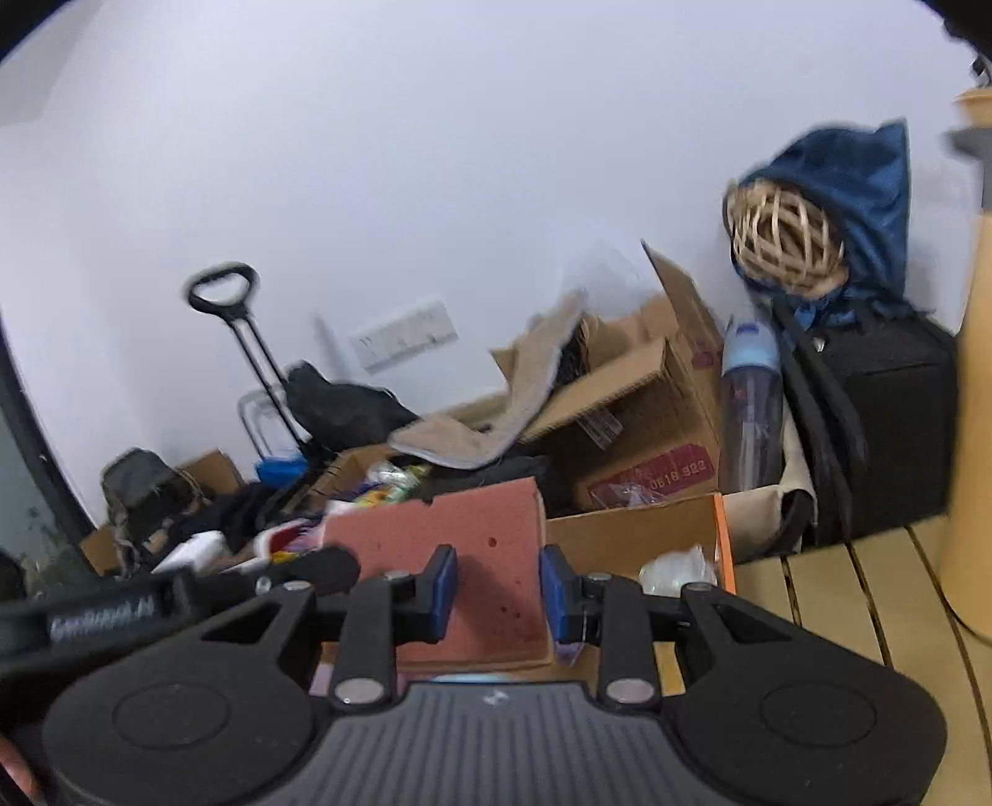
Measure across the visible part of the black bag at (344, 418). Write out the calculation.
Actual size ≈ 13.9 cm
Edges: (333, 451), (357, 384)
Size in the image = √((357 - 333)² + (451 - 384)²) = 71 px
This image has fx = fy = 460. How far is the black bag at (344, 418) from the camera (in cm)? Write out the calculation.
Depth = focal length · actual size / size in the image = 460 · 13.9 / 71 = 90.1 cm
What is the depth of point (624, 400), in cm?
50.4
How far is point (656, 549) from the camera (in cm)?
35.4
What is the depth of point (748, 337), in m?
0.438
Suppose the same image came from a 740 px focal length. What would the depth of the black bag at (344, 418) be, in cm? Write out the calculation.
Depth = focal length · actual size / size in the image = 740 · 13.9 / 71 = 144.9 cm
